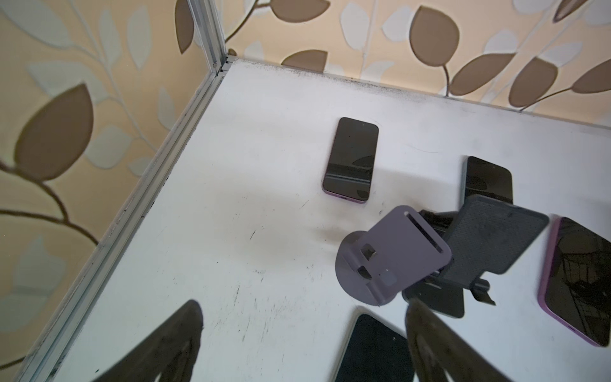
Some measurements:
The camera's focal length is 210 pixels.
The purple-edged phone at (350, 160), relative to the gripper: left side or right side?
(A) left
(B) right
=> B
Side of the empty purple round-based stand at (396, 251) with respect to the end effector: left or right?
(A) left
(B) right
=> B
would 13 cm of forward travel leave the gripper short of the purple-edged phone at (350, 160)
(A) Yes
(B) No
=> A
how much further forward from fingertips to the empty purple round-based stand at (396, 251)
(A) 17.5 cm
(B) 9.0 cm
=> B
